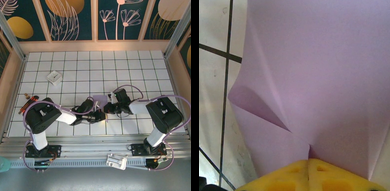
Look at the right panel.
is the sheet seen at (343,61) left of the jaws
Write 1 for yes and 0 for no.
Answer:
0
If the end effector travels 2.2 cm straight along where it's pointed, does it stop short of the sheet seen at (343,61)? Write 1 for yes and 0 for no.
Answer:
0
